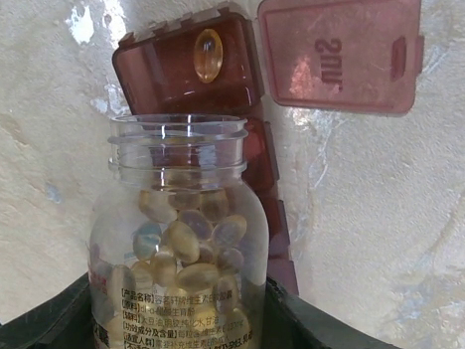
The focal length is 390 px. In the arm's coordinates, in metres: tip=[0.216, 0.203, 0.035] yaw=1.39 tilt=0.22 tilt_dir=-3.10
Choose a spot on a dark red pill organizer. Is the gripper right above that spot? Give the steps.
Dark red pill organizer: pixel (344, 49)
Where the gripper would land: (179, 273)
Gap right in the picture: about 0.038 m
Gap up in the picture: about 0.084 m
Picture right, in the arm's axes = (cos(yaw), sin(yaw)) = (cos(1.39), sin(1.39)) = (0.180, 0.984)
Picture up, in the arm's axes = (-sin(yaw), cos(yaw)) = (-0.984, 0.180)
Move = gap right * picture right + gap up * picture up = 0.038 * (0.180, 0.984) + 0.084 * (-0.984, 0.180) = (-0.076, 0.053) m
New position = tip + move = (0.216, 0.203) + (-0.076, 0.053) = (0.140, 0.256) m
Length of the move = sqrt((-0.076)^2 + 0.053^2) = 0.093 m
Lined up (within 0.02 m)? 0.093 >= 0.02, so no
